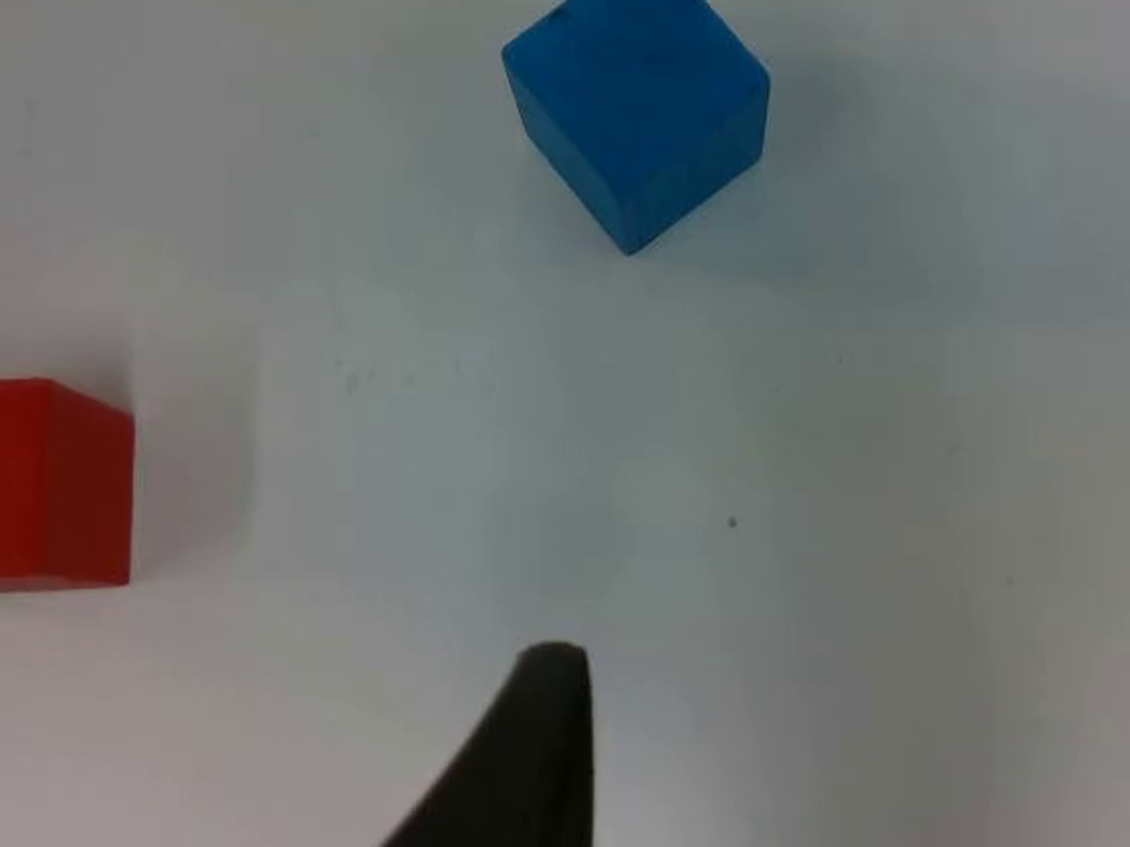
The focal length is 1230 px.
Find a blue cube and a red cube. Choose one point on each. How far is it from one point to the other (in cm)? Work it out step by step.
Blue cube: pixel (636, 91), depth ≈ 30.6 cm
Red cube: pixel (61, 485), depth ≈ 30.0 cm
Offset across the image ≈ 17.0 cm
Depth offset = 30.6 − 30.0 = 0.6 cm
Total distance = √(offset across the image² + depth offset²) = √(17.0² + 0.6²) = 17.0 cm
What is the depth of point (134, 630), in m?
0.332
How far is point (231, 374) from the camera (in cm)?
34.8
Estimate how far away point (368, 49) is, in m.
0.370
